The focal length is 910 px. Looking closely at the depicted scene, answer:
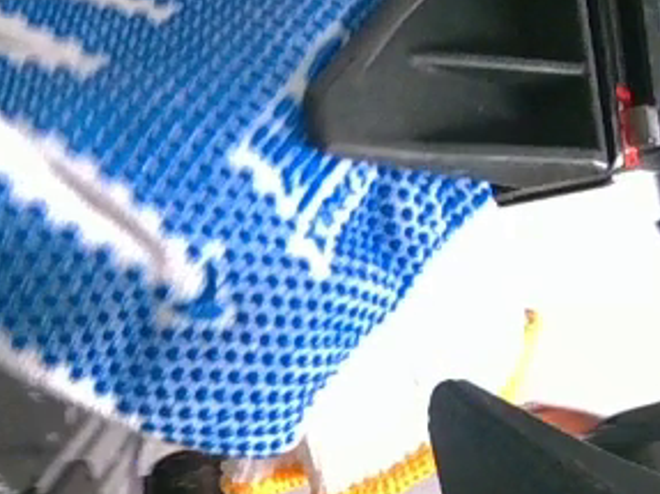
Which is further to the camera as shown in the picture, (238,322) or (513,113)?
(513,113)

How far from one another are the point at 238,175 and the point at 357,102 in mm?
31

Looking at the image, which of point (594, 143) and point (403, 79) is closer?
point (403, 79)

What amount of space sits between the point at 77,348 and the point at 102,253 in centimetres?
1.7

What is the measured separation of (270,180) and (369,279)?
33 mm

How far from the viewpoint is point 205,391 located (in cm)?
17.2

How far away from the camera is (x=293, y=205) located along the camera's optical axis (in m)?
0.176

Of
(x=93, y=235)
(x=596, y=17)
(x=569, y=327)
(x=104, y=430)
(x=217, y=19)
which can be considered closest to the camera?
(x=93, y=235)

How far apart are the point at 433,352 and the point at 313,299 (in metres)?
0.050

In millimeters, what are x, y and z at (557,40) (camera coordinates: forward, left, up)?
(227, -52, 48)

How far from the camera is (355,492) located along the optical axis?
225 millimetres

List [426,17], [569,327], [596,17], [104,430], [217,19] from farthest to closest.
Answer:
[569,327] > [104,430] > [596,17] > [426,17] > [217,19]

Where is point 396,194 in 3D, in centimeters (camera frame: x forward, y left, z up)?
(19.8, -1.3, 1.1)

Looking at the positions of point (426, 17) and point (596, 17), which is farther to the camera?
point (596, 17)

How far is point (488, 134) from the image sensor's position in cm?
21.6

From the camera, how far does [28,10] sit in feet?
0.560

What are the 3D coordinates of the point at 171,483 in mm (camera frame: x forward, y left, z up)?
(512, 91, -138)

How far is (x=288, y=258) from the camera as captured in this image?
0.576ft

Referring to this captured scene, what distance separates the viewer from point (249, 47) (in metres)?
0.179

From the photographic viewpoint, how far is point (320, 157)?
181 millimetres

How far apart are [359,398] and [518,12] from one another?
10.1cm

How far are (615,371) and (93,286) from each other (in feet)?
2.351

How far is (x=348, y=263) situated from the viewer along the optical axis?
0.187 m
